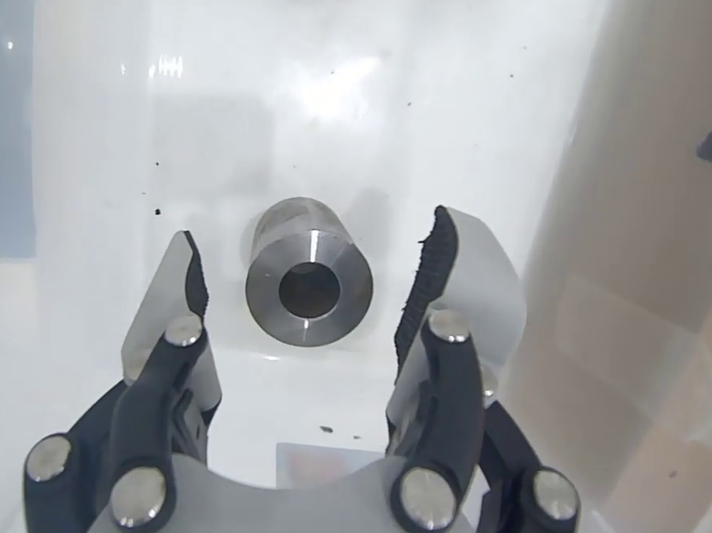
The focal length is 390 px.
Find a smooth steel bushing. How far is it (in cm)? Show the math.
Location: (309, 292)
Endpoints: (249, 309), (352, 242)
Span in the image = sqrt((352 - 249)^2 + (309 - 242)^2) = 123 px
Physical span: about 3.7 cm
Depth = focal length * physical span / span in the image = 390 * 3.7 / 123 = 11.7 cm
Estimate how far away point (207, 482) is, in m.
0.061
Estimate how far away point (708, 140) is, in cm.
10.2
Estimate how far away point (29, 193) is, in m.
0.152
